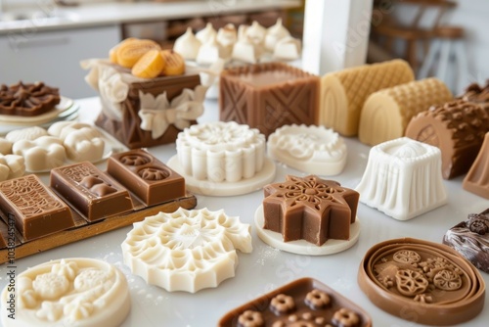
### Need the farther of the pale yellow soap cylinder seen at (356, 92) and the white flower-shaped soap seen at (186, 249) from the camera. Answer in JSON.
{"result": "pale yellow soap cylinder"}

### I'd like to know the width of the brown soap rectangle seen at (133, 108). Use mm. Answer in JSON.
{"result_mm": 93}

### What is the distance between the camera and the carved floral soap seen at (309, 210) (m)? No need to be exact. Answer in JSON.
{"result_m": 0.65}

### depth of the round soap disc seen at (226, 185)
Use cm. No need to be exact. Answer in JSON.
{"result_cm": 74}

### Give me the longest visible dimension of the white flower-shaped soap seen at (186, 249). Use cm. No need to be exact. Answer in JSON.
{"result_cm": 9}

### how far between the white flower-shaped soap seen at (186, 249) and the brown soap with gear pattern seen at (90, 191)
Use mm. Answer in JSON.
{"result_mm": 102}

